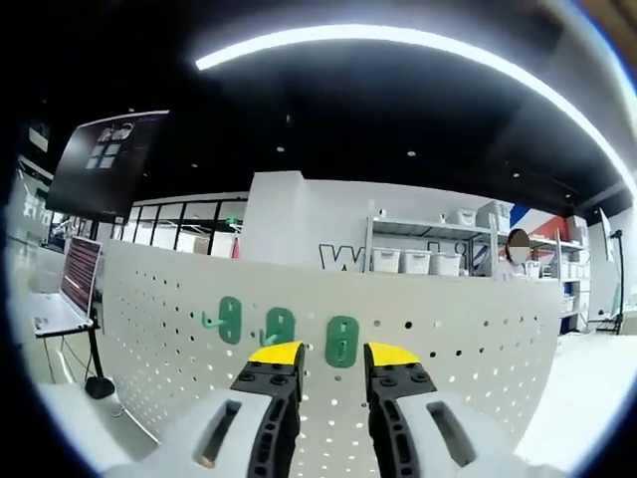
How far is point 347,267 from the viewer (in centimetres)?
267.5

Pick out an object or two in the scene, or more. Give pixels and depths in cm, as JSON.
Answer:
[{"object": "pegboard", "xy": [468, 349], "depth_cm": 13.9}]

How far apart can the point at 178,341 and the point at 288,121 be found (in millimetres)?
2335

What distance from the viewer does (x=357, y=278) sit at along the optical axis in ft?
0.531

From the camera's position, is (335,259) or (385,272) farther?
(335,259)

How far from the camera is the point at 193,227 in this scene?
12.047ft

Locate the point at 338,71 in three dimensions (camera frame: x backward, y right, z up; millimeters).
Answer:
(-1339, 64, 1473)

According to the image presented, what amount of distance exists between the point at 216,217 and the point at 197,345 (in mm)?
4096

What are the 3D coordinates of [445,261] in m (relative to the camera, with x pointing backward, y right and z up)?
(-2.019, 1.217, -0.175)

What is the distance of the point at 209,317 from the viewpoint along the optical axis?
17.0 cm

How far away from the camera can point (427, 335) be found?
0.147 m

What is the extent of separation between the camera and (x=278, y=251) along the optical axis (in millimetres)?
2635

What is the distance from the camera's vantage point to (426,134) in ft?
6.274

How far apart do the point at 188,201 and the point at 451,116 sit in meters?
4.876

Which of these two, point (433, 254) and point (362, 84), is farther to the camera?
point (433, 254)

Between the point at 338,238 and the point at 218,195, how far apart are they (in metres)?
2.661

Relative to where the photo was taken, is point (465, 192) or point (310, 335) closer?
point (310, 335)

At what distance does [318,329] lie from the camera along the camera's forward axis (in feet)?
0.517
